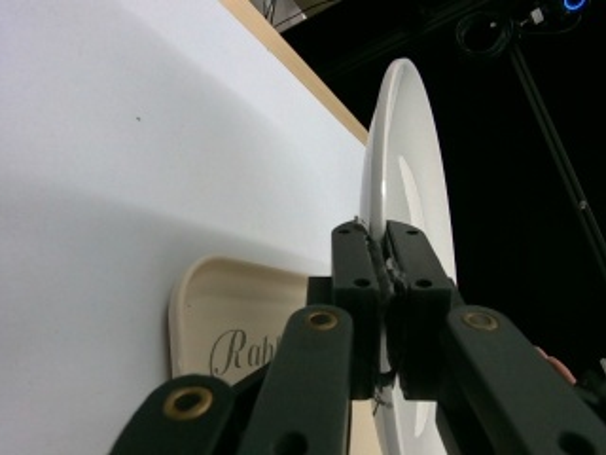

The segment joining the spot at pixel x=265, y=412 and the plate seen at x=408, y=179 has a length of 20.3cm.
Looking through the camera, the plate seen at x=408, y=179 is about 23.7cm away.
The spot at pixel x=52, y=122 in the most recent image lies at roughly 17.9cm from the camera.
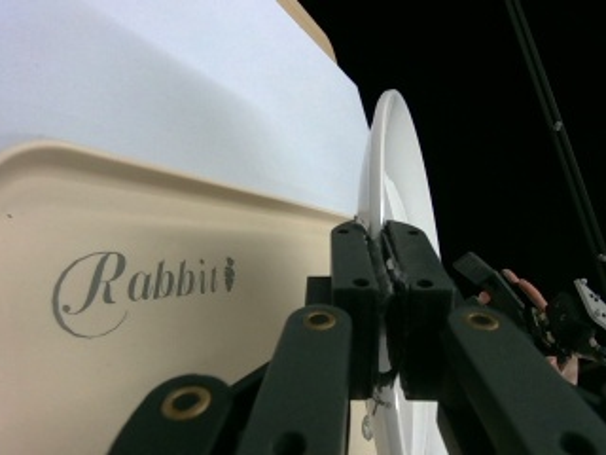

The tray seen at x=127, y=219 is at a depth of 18.4cm.
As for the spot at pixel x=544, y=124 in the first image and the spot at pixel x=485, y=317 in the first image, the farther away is the spot at pixel x=544, y=124 in the first image.
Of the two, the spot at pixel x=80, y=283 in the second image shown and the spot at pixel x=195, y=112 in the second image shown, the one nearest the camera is the spot at pixel x=80, y=283 in the second image shown.
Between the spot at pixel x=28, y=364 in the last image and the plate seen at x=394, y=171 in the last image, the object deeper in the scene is the plate seen at x=394, y=171 in the last image.
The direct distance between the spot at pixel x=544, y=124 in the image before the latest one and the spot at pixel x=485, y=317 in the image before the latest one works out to 155.5cm.
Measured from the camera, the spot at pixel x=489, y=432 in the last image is 5.2cm away.
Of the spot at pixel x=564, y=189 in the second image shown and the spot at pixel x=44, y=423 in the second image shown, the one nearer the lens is the spot at pixel x=44, y=423 in the second image shown.
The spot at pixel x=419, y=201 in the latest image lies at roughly 24.3cm from the camera.
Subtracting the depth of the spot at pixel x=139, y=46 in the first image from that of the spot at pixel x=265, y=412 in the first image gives -19.0cm.
